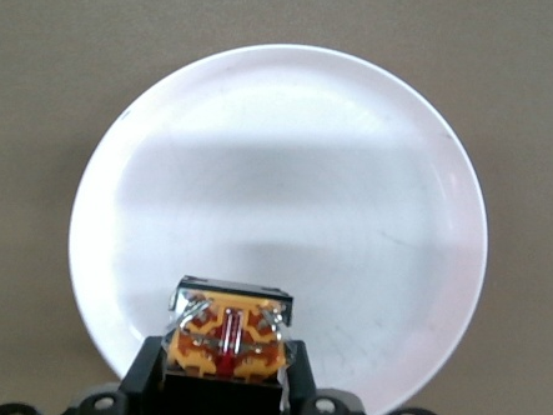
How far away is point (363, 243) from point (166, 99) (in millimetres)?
113

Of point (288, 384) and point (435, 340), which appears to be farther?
point (435, 340)

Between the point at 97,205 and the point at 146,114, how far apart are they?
46mm

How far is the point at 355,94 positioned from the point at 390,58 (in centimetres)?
2.6

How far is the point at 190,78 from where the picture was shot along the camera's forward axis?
197mm

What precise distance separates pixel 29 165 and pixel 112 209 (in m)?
0.045

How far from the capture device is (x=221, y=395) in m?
0.136

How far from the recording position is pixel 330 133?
21.8 cm

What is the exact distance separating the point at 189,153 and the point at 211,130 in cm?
1.4

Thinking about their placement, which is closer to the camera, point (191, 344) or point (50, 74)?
point (191, 344)

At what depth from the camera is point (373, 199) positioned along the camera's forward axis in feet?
0.749

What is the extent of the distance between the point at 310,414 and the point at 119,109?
157 millimetres

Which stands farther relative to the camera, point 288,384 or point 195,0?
point 195,0

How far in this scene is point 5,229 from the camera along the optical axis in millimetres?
224

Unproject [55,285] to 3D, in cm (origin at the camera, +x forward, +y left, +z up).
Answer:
(23.2, 10.7, -3.8)

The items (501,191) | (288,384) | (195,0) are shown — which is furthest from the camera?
(501,191)

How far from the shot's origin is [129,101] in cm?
21.4

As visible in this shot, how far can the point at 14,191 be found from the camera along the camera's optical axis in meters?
0.220

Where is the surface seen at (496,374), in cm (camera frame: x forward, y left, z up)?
(25.7, -11.4, -8.7)

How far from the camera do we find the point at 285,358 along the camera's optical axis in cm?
14.5

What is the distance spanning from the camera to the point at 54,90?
21.0cm

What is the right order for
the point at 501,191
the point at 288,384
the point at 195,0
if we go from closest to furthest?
the point at 288,384
the point at 195,0
the point at 501,191

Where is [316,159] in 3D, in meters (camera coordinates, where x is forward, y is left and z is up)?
(0.222, -0.018, 0.022)
